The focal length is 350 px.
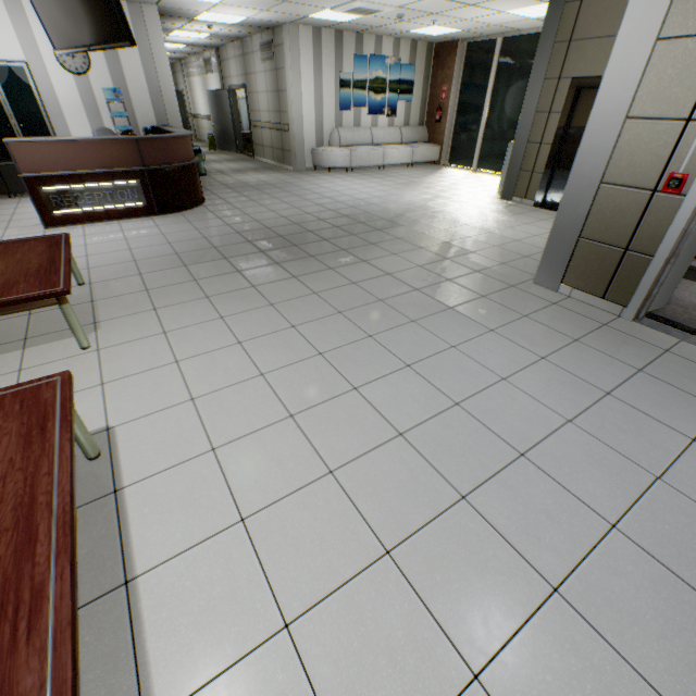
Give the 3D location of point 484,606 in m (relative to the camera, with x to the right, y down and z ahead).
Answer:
(0.55, 1.05, 1.41)

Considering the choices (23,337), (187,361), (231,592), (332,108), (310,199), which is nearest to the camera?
(231,592)

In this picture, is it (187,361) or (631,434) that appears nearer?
(631,434)

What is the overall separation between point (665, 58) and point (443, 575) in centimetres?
394

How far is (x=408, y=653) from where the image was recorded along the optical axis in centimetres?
129

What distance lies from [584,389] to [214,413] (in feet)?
8.51

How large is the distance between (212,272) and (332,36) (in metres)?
9.02

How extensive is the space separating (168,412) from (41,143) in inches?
209

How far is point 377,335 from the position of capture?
3.07 m

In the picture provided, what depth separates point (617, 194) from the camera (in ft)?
10.3

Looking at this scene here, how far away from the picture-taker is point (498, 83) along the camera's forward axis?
9797mm

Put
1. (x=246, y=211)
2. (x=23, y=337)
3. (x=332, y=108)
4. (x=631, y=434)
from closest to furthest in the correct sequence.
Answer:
(x=631, y=434), (x=23, y=337), (x=246, y=211), (x=332, y=108)

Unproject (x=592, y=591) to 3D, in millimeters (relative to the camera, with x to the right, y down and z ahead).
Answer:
(1028, 1023, 1465)

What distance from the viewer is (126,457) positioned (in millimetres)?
1979

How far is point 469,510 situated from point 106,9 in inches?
182

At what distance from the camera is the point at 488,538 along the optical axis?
1636mm

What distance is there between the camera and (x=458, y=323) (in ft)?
10.7

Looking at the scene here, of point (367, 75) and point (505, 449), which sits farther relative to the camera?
point (367, 75)

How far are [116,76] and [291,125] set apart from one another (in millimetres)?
4154

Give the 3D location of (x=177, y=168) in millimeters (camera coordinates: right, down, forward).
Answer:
(-2974, -3146, 6082)

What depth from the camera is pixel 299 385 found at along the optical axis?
251cm

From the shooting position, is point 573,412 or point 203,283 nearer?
point 573,412

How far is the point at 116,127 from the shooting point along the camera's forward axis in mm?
7781
